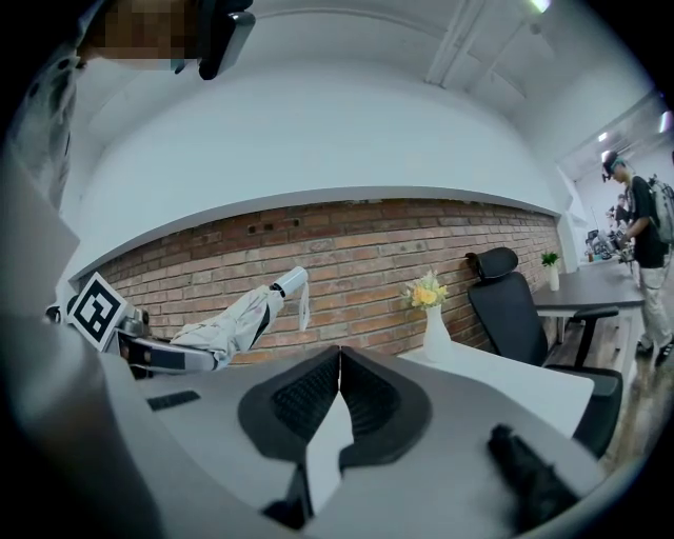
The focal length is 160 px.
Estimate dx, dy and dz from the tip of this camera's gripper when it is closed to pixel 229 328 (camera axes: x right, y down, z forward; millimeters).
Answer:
(-132, 22, 64)

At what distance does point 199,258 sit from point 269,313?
0.66 meters

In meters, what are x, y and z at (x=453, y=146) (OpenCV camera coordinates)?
(0.661, -0.714, 0.671)

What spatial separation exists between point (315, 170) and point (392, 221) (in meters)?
0.40

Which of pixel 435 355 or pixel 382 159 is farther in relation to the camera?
pixel 382 159

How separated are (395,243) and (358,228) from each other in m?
0.18

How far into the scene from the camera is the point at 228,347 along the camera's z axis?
0.16 meters

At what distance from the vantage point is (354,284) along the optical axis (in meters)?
0.64

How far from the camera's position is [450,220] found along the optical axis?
2.426ft

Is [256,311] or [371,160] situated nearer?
[256,311]

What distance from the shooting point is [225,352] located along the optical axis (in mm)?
158

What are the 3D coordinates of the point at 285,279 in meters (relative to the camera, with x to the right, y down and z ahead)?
(-0.086, 0.016, 0.250)

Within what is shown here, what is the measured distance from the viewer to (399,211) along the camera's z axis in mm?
708

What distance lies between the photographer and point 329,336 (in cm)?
59.5

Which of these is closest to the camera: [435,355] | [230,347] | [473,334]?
[230,347]

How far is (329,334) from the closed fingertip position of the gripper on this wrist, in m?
0.53

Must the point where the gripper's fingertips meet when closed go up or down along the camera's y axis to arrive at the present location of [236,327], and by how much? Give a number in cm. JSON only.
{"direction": "down", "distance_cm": 2.1}

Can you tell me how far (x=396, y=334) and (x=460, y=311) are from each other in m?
0.38

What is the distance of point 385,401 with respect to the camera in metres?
0.06

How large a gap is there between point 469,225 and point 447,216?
0.17 m

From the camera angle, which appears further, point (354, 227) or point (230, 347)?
point (354, 227)

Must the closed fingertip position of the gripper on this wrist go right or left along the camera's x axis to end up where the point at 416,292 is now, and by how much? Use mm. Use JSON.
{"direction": "right", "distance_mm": 263}

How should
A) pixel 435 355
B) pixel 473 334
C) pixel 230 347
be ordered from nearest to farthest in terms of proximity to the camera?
pixel 230 347 < pixel 435 355 < pixel 473 334

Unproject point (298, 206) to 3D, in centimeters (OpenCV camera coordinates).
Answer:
(-17.9, -27.5, 66.1)

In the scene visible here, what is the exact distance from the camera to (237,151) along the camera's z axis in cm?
52.9

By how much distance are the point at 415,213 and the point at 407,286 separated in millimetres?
367

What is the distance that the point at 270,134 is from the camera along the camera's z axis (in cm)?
55.6
